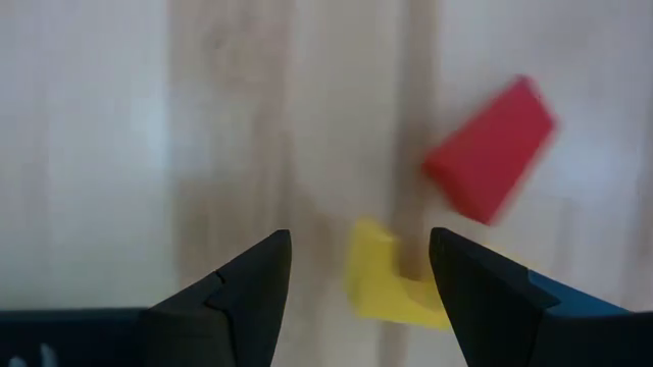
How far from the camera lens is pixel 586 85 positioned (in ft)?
0.476

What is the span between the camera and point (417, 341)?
0.492 feet

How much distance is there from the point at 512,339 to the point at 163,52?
0.463 feet

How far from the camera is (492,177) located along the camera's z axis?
0.125 metres

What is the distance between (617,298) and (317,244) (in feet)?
0.493

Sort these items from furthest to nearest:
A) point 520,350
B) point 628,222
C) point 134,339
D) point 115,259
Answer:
1. point 628,222
2. point 115,259
3. point 520,350
4. point 134,339

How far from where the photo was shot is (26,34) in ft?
0.387

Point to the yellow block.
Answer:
(392, 277)

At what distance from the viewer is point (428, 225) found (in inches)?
5.66

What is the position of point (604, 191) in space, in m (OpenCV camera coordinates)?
(0.128, 0.002, 0.152)

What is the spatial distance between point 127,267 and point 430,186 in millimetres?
129

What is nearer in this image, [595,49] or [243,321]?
[243,321]

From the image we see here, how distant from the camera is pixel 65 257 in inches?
5.05

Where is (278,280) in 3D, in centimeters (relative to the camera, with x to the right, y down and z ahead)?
(-1.4, 2.5, 8.8)

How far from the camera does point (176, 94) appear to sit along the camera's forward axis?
0.126m

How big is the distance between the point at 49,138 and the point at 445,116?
0.510 ft

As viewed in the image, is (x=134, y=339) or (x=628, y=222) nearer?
(x=134, y=339)

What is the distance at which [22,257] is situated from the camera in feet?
0.415
